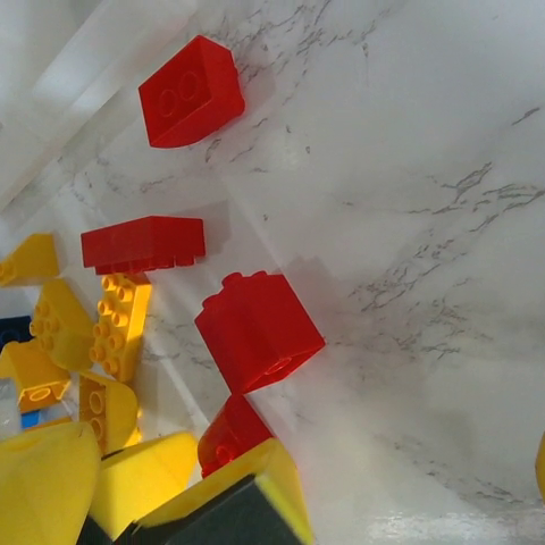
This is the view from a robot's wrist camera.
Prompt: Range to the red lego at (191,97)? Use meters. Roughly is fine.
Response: I'd say 0.20m.

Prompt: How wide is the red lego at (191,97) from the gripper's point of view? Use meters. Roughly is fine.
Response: Close to 0.04m.

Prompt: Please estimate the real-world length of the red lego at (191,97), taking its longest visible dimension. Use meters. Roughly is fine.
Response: Best guess, 0.05m.

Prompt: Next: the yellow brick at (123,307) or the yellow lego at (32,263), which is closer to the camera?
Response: Looks like the yellow brick.

